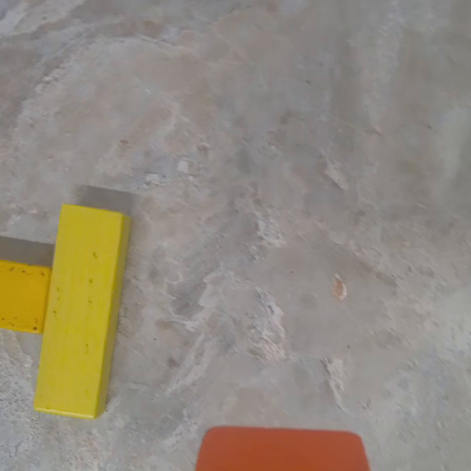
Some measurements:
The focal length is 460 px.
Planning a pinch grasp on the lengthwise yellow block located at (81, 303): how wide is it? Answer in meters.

roughly 0.032 m

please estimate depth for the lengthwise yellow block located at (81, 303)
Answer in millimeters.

215 mm, roughly.

